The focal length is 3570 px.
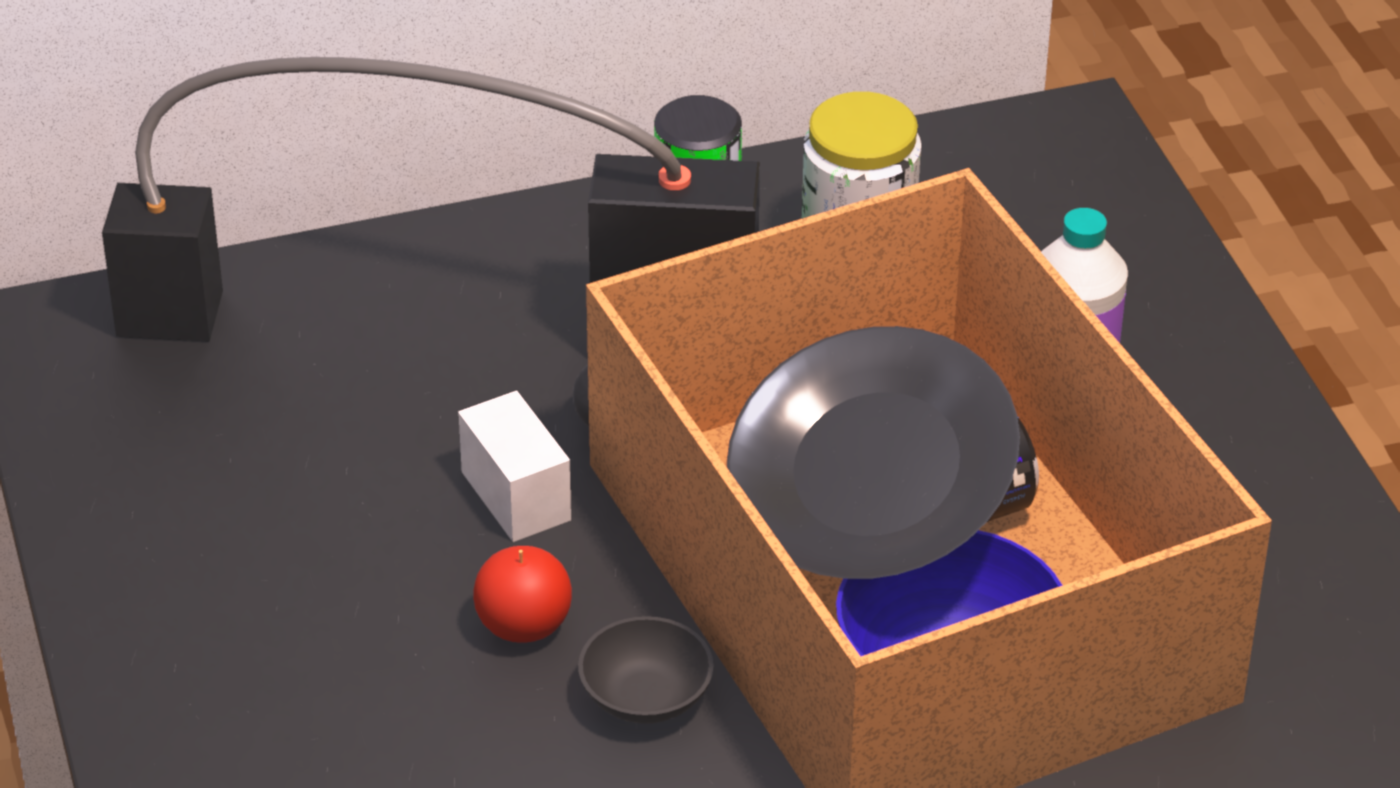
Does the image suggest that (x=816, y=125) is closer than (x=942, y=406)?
No

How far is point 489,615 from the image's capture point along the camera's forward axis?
2.403 metres

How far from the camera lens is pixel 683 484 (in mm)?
2385

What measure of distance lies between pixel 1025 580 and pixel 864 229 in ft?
0.941

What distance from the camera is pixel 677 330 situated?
2509mm

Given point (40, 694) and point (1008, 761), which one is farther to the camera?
point (40, 694)

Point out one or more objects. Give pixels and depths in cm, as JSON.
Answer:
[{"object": "block", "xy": [515, 466], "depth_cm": 247.8}]

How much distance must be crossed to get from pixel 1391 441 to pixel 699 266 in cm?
144.0

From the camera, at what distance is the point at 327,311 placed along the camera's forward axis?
8.820ft

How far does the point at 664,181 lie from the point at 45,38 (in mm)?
540

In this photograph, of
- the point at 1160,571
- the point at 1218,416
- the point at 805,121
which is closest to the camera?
the point at 1160,571

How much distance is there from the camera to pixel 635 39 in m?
2.939

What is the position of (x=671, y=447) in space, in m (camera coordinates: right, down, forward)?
(-0.019, 0.036, 2.385)

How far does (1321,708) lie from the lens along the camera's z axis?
2392 mm

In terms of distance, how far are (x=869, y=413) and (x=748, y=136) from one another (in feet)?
2.080

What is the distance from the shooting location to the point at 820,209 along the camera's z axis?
2645 millimetres

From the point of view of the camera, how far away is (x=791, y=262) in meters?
2.517

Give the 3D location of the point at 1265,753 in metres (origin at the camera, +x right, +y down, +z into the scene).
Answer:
(0.374, 0.238, 2.362)
